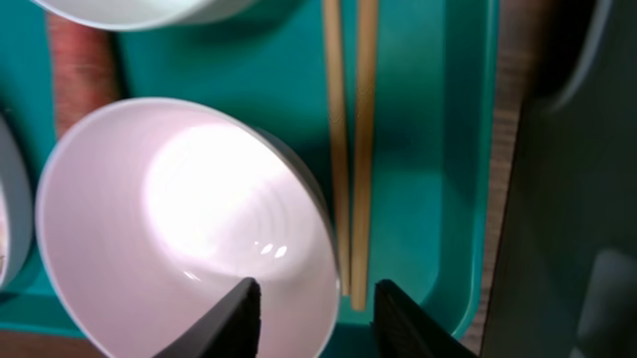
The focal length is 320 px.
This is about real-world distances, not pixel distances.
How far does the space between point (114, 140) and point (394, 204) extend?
116 millimetres

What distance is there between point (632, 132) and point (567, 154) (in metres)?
0.023

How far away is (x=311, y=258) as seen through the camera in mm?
152

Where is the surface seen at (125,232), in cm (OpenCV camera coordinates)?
(-8.7, 2.5, 14.7)

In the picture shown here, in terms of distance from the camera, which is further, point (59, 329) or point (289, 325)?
point (59, 329)

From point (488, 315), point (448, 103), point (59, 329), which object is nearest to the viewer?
point (448, 103)

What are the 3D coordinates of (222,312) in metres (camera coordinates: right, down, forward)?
(-0.021, 0.030, 0.071)

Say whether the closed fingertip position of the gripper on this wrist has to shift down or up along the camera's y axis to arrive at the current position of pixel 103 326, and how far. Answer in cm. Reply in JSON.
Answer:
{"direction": "down", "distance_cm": 2.8}

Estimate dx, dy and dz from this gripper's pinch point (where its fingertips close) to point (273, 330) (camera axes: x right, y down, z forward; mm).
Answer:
(-18, 30, 42)

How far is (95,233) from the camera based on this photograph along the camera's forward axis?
0.444ft

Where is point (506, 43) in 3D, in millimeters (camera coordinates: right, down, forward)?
(72, -51, 121)

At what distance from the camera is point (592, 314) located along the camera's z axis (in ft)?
0.286

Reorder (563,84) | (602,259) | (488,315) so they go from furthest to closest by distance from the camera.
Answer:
1. (488,315)
2. (563,84)
3. (602,259)

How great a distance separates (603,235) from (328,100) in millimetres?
101

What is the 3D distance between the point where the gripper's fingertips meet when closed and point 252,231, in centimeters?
6.8

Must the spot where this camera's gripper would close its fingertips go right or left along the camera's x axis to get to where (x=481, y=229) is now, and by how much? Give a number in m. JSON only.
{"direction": "right", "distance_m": 0.065}

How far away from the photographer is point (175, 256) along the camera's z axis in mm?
164

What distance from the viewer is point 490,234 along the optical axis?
139 millimetres

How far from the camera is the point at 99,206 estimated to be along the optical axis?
13.3cm

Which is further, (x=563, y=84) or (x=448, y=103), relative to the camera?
(x=448, y=103)

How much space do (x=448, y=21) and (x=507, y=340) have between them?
0.428 ft

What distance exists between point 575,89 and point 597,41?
0.046 ft

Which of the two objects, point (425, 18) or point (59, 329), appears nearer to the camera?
point (425, 18)

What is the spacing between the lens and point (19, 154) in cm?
17.4

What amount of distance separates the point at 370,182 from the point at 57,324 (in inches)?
8.03

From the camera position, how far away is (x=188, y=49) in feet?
0.481

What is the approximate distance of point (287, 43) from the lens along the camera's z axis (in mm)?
137
